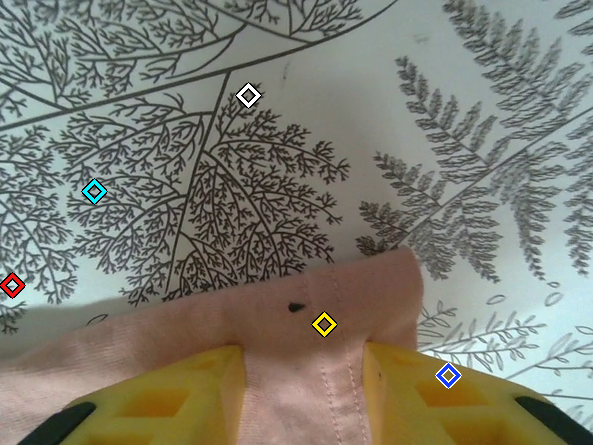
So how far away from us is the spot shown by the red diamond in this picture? 83 mm
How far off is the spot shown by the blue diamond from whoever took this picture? 71 mm
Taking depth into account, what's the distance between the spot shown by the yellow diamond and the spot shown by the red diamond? 74 mm
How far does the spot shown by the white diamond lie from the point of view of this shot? 78 mm
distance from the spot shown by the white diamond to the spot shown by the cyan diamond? 40 mm
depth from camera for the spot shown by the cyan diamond 79 mm
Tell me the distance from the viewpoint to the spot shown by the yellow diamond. 88 mm
